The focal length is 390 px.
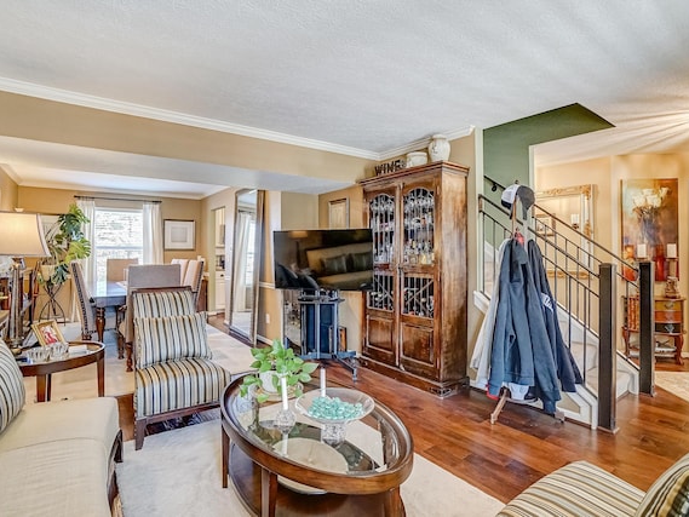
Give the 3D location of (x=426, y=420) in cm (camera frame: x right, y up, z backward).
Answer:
(63, -125, -300)

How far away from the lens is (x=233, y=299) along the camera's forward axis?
6.40m

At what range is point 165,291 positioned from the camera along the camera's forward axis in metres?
3.59

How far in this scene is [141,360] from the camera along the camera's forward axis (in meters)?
2.90

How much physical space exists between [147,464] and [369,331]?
8.24 ft

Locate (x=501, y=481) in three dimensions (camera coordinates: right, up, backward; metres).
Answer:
(0.88, -1.25, -2.19)

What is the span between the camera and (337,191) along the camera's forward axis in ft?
16.2

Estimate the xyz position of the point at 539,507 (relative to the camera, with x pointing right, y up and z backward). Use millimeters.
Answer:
(657, -840, -1314)

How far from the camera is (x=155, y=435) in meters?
2.73

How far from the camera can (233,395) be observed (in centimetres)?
233

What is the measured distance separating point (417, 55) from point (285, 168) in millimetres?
1931

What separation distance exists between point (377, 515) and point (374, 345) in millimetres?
2616

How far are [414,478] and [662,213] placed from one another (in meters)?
4.73

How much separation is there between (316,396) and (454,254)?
2022 millimetres

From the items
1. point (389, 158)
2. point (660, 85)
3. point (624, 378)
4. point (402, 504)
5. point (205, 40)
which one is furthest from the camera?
point (389, 158)

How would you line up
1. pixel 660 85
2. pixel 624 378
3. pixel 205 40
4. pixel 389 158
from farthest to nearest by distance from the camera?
1. pixel 389 158
2. pixel 624 378
3. pixel 660 85
4. pixel 205 40

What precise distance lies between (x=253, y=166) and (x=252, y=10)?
1933 millimetres

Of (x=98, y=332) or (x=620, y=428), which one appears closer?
(x=620, y=428)

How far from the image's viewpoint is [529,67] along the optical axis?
2.49m

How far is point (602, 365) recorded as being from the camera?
2.80 meters

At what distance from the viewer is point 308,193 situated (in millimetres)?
5147

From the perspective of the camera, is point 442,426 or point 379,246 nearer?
point 442,426

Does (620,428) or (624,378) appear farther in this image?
(624,378)
